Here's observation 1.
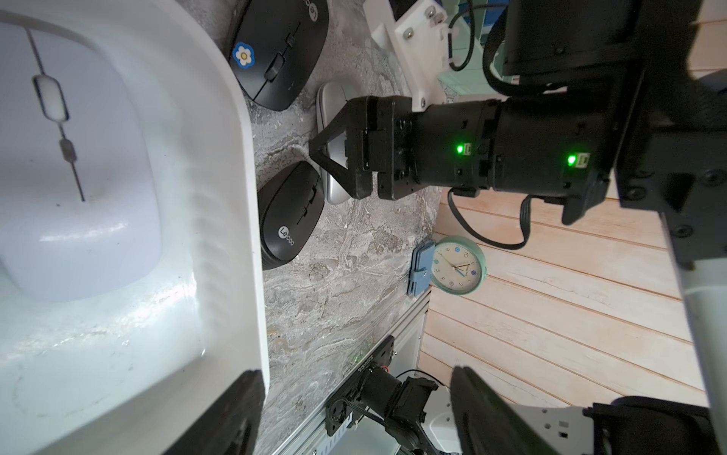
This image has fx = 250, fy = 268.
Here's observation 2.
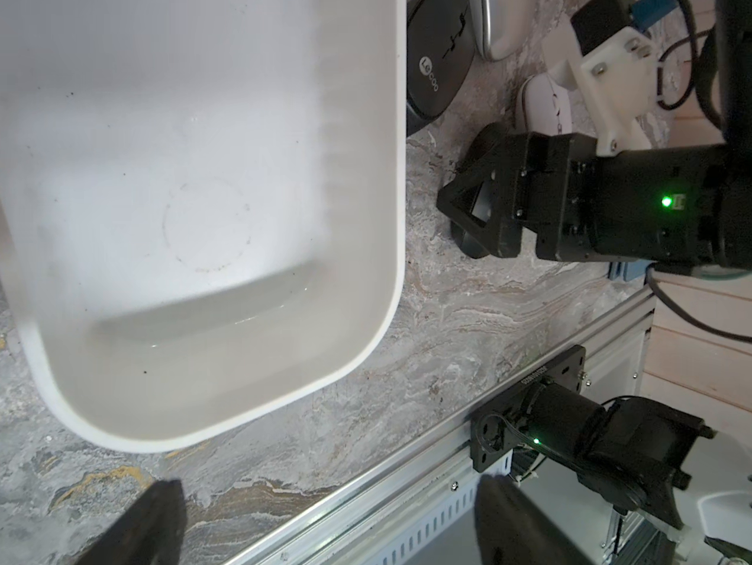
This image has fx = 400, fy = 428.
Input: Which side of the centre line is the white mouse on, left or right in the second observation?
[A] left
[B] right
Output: B
